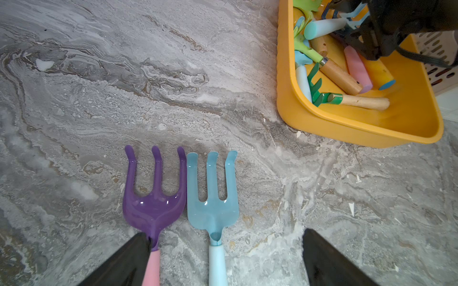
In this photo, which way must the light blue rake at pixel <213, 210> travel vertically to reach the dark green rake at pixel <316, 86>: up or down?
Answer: up
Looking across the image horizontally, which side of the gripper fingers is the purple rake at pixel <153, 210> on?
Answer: left
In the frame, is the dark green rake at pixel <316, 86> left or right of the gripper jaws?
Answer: right
